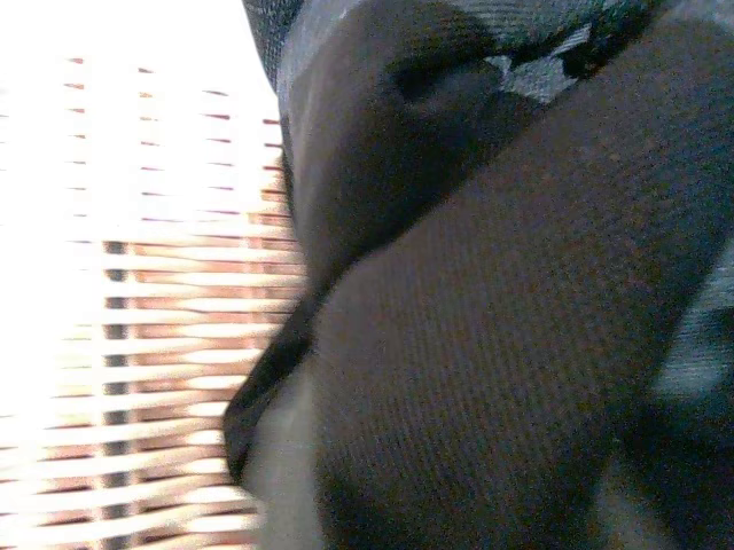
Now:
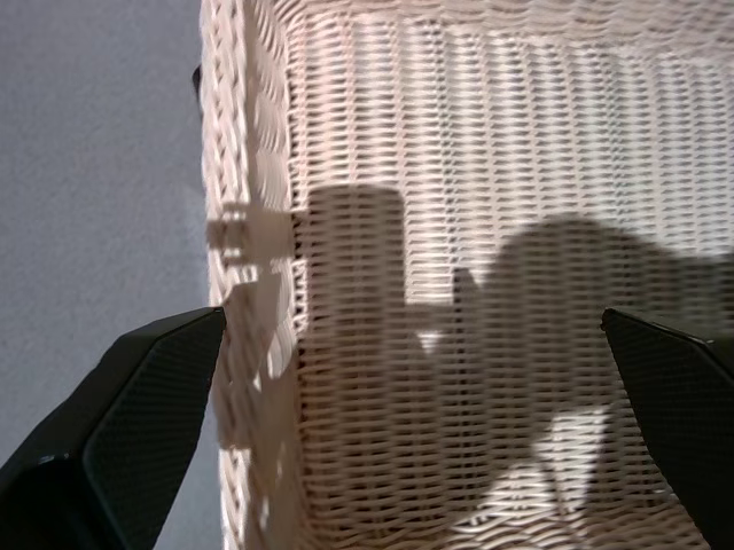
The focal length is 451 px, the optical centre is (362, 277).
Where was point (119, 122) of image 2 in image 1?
out of view
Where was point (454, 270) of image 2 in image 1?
out of view
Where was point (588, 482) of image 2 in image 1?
out of view
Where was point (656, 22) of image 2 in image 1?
out of view
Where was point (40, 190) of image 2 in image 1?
out of view
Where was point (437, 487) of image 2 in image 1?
out of view
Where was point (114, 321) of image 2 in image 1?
out of view
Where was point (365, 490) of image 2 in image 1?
out of view
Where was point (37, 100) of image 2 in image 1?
out of view
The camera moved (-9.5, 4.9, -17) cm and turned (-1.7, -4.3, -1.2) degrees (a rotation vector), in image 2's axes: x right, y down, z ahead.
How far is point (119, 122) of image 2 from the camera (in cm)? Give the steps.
Match in image 1: out of view, so can't triangulate
Depth ≈ 55.9 cm
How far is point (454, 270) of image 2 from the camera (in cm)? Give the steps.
Match in image 1: out of view, so can't triangulate
Depth ≈ 23.0 cm
